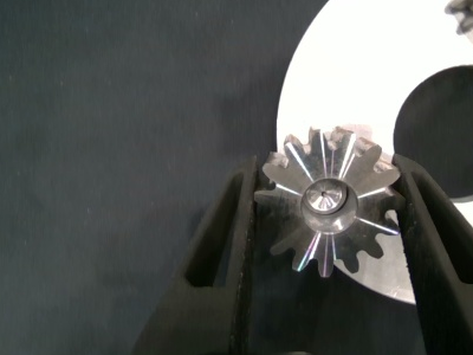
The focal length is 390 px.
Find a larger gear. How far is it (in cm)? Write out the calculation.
Location: (331, 199)
Opposite edges: (268, 208), (399, 195)
Span in pixels = √((399 − 268)² + (208 − 195)²) = 132 px
Actual span ≈ 3.6 cm
Depth = focal length × actual span / span in pixels = 390 × 3.6 / 132 = 10.6 cm
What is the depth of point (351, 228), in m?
0.106
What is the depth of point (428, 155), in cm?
14.7
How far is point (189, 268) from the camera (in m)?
0.081
